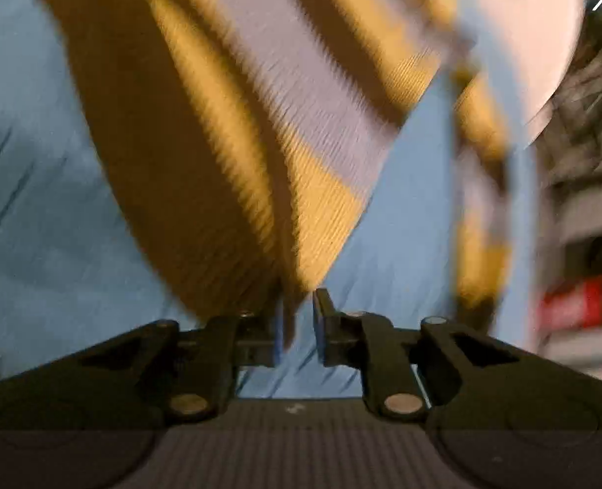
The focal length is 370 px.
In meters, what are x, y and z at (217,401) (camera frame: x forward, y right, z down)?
(0.060, -0.015, 0.028)

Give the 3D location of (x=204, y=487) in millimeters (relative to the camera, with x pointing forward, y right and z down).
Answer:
(41, -13, 34)

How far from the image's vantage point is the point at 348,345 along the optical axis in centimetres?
9.6

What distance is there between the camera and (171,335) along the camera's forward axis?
8.4 centimetres

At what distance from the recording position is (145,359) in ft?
0.233

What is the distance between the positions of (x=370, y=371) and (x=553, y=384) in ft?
0.126

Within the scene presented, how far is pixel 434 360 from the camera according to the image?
80 mm

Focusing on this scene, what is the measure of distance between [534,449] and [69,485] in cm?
6.9

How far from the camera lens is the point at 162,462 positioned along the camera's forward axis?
4.5 cm

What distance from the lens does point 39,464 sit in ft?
0.124

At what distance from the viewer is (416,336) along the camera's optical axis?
0.093m

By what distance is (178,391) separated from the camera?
63mm

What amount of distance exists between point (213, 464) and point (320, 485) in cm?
1.6

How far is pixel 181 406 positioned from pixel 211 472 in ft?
0.055

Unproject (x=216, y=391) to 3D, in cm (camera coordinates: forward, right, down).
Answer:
(6.3, -1.6, 2.7)

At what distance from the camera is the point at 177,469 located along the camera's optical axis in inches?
1.73

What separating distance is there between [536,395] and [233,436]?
0.179 feet

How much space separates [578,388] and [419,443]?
36 millimetres
